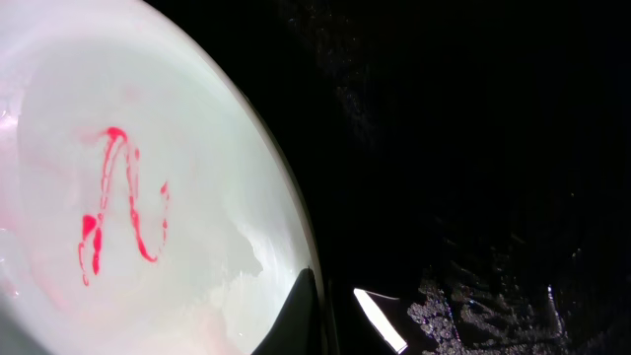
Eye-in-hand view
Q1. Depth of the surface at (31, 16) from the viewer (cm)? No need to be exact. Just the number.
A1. 11

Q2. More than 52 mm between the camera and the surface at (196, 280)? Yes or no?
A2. yes

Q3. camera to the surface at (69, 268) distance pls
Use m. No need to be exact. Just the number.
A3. 0.13

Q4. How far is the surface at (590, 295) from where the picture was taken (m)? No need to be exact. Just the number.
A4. 0.08

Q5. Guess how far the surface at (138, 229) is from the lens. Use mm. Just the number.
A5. 115

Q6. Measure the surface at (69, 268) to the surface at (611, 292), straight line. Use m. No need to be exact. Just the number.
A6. 0.19

